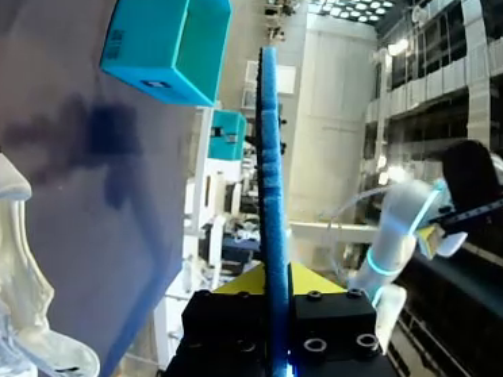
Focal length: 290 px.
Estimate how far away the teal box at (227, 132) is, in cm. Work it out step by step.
True size ≈ 28.1 cm
Opposite edges: (224, 160), (231, 111)
Apparent size = √((231 - 224)² + (160 - 111)²) = 49 px
Distance = focal length · true size / apparent size = 290 · 28.1 / 49 = 166.3 cm
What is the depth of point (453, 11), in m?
5.04
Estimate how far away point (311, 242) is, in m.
6.88
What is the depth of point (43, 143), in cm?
28.2
